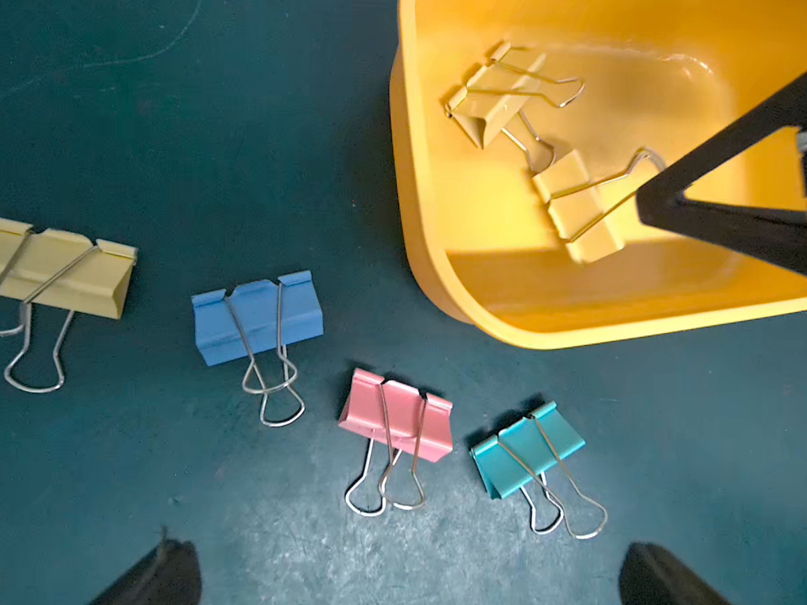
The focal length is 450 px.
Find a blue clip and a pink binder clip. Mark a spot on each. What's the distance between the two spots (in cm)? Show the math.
Blue clip: pixel (253, 300), depth ≈ 19.5 cm
Pink binder clip: pixel (388, 412), depth ≈ 20.5 cm
Gap across the image ≈ 7.4 cm
Depth gap = 20.5 − 19.5 = 1.0 cm
Distance = √(gap across the image² + depth gap²) = √(7.4² + 1.0²) = 7.5 cm
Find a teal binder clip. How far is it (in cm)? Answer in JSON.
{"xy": [540, 440], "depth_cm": 23.2}
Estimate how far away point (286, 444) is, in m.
0.204
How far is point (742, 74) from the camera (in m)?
0.266
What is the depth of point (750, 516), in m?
0.276
